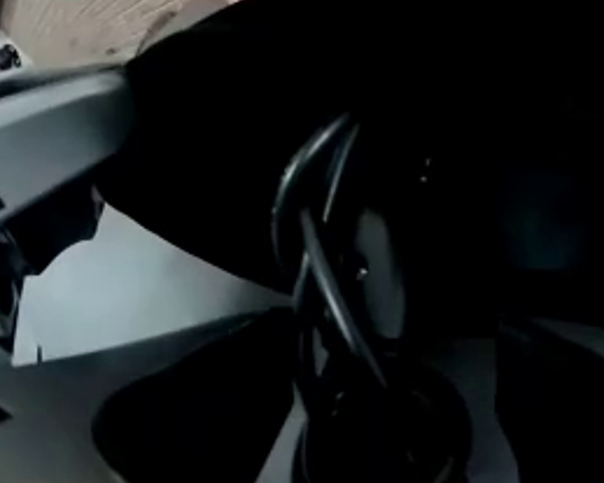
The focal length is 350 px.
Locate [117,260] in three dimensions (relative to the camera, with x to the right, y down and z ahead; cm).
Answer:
(-15.8, 2.1, 30.7)

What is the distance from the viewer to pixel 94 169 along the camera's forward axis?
0.364 ft

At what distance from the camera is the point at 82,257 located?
359 mm

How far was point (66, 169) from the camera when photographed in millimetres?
105

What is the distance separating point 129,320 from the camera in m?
0.262

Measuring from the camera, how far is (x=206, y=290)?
0.221 meters

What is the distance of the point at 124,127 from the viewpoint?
107mm

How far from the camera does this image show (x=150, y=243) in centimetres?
28.4

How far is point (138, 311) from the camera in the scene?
0.259 m
